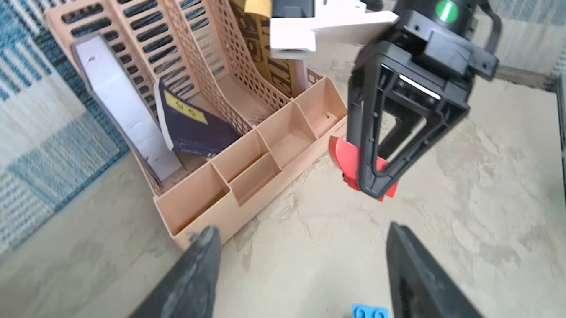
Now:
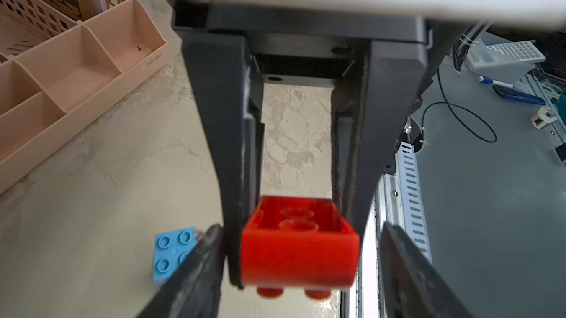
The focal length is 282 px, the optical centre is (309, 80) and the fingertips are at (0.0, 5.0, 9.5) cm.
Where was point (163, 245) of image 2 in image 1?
[359, 317]
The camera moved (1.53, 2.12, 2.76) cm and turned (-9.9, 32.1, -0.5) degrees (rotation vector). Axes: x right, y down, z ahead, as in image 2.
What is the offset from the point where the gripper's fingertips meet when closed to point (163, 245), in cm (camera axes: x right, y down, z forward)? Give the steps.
Match in image 1: (359, 317)
Lens distortion: small
With the camera's turn undone = (359, 317) rotated by (9.9, -32.1, 0.5) degrees = (196, 254)
Parallax in x = 196 - 163 = 33 px
Pixels from centre = 196 - 309 = -113 px
Depth = (focal length * move right - pixels from centre * move ahead) / parallax = (282 * 1.53 - (-113) * 2.76) / 33 = (431.46 - (-311.88)) / 33 = 743.34 / 33 = 22.5 cm
Right of the camera ~ -11.6 cm
Down from the camera ~ 12.4 cm
Offset = (right, down, depth) - fingertips = (-11.6, 12.4, 22.5) - (0.0, 5.0, 9.5) = (-11.6, 7.4, 13.0) cm
Is that point where the fingertips would close? no
